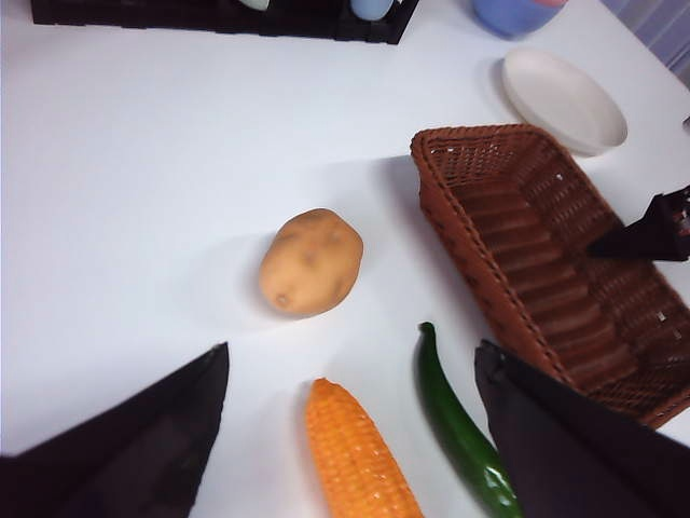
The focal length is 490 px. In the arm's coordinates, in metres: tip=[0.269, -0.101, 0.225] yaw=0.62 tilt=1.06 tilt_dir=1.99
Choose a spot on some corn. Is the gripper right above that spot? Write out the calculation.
Corn: at (357, 458)
Going straight down, the gripper lands at: (236, 512)
Error right in the image: about 0.055 m
Error up in the image: about 0.020 m
Image right, in the arm's axes = (cos(yaw), sin(yaw)) = (cos(0.62), sin(0.62)) = (0.814, 0.581)
Image up, in the arm's axes = (-sin(yaw), cos(yaw)) = (-0.581, 0.814)
Move = error right * image right + error up * image up = 0.055 * (0.814, 0.581) + 0.020 * (-0.581, 0.814) = (0.033, 0.048) m
New position = tip + move = (0.269, -0.101) + (0.033, 0.048) = (0.302, -0.053) m
Distance to move = sqrt(0.033^2 + 0.048^2) = 0.058 m
Lined up (within 0.02 m)? 0.058 >= 0.02, so no
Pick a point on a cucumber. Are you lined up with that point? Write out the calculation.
Cucumber: at (457, 431)
Going straight down, the gripper lands at: (236, 512)
Error right in the image: about 0.136 m
Error up in the image: about 0.053 m
Image right, in the arm's axes = (cos(yaw), sin(yaw)) = (cos(0.62), sin(0.62)) = (0.814, 0.581)
Image up, in the arm's axes = (-sin(yaw), cos(yaw)) = (-0.581, 0.814)
Move = error right * image right + error up * image up = 0.136 * (0.814, 0.581) + 0.053 * (-0.581, 0.814) = (0.080, 0.122) m
New position = tip + move = (0.269, -0.101) + (0.080, 0.122) = (0.349, 0.021) m
Distance to move = sqrt(0.080^2 + 0.122^2) = 0.146 m
Lined up (within 0.02 m)? 0.146 >= 0.02, so no
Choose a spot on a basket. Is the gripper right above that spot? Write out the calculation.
Basket: at (507, 216)
Going straight down, the gripper lands at: (236, 512)
Error right in the image: about 0.226 m
Error up in the image: about 0.279 m
Image right, in the arm's axes = (cos(yaw), sin(yaw)) = (cos(0.62), sin(0.62)) = (0.814, 0.581)
Image up, in the arm's axes = (-sin(yaw), cos(yaw)) = (-0.581, 0.814)
Move = error right * image right + error up * image up = 0.226 * (0.814, 0.581) + 0.279 * (-0.581, 0.814) = (0.022, 0.358) m
New position = tip + move = (0.269, -0.101) + (0.022, 0.358) = (0.291, 0.257) m
Distance to move = sqrt(0.022^2 + 0.358^2) = 0.359 m
Lined up (within 0.02 m)? 0.359 >= 0.02, so no
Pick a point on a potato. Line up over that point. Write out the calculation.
Potato: at (309, 263)
Going straight down, the gripper lands at: (236, 512)
Error right in the image: about 0.018 m
Error up in the image: about 0.135 m
Image right, in the arm's axes = (cos(yaw), sin(yaw)) = (cos(0.62), sin(0.62)) = (0.814, 0.581)
Image up, in the arm's axes = (-sin(yaw), cos(yaw)) = (-0.581, 0.814)
Move = error right * image right + error up * image up = 0.018 * (0.814, 0.581) + 0.135 * (-0.581, 0.814) = (-0.064, 0.120) m
New position = tip + move = (0.269, -0.101) + (-0.064, 0.120) = (0.205, 0.019) m
Distance to move = sqrt((-0.064)^2 + 0.120^2) = 0.136 m
Lined up before the move (within 0.02 m)? 0.136 >= 0.02, so no
